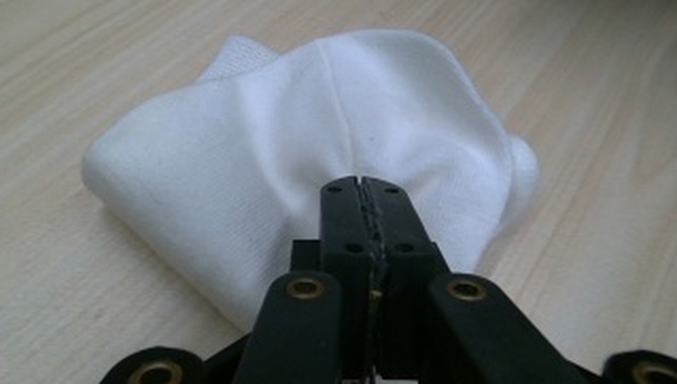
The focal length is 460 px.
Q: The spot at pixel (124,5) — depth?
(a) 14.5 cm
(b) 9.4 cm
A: a
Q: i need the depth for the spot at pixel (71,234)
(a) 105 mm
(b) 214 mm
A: a
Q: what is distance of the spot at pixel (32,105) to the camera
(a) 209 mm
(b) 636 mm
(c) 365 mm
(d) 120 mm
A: d
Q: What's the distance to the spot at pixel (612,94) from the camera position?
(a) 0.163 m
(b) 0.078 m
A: a
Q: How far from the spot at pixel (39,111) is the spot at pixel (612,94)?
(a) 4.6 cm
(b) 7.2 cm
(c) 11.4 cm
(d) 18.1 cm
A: d
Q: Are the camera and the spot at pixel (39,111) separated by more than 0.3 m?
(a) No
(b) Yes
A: a
